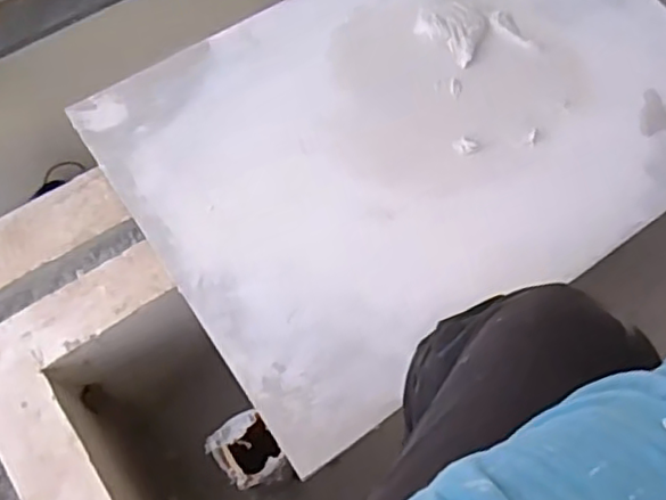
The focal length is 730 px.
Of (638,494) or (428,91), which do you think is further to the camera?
(428,91)

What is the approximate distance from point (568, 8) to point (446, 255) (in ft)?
1.032

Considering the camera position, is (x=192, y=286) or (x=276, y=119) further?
(x=276, y=119)

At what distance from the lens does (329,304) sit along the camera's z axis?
0.645m

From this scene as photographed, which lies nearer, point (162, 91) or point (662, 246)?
point (162, 91)

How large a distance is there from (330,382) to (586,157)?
0.329 metres

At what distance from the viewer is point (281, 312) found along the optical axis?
641 millimetres

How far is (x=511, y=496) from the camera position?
29.3cm

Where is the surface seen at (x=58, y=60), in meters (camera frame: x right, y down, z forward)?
(-0.721, -0.503, 1.992)

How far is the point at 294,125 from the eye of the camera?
2.351ft

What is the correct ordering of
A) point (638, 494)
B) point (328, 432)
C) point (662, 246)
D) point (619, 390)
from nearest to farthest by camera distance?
point (638, 494) < point (619, 390) < point (328, 432) < point (662, 246)

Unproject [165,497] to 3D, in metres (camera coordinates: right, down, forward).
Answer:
(-0.178, 0.265, 0.821)

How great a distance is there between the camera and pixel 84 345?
0.654 meters

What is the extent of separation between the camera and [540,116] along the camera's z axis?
2.309 ft

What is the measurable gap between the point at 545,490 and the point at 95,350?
0.476 metres

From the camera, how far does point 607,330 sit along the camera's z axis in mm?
385

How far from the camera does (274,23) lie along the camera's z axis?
74.8cm

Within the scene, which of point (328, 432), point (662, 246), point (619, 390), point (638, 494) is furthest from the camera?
point (662, 246)

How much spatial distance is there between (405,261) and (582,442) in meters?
0.364

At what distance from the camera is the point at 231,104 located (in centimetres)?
72.7

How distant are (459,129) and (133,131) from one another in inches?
12.34

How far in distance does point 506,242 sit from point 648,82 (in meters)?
0.239

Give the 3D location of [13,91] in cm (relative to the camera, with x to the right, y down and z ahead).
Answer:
(-78.7, -39.5, 187.8)
